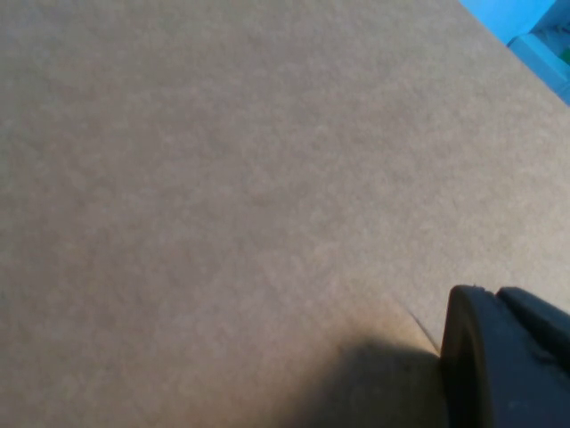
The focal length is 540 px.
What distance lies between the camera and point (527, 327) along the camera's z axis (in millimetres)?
90

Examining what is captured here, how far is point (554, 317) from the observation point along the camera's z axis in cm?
9.4

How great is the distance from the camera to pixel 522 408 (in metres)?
0.050

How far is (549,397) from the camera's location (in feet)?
0.156

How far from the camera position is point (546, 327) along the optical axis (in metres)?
0.089

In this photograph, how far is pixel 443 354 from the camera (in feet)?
0.384

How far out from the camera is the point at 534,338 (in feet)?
0.275

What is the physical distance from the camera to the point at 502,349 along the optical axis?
7.5 centimetres

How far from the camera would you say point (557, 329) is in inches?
3.46
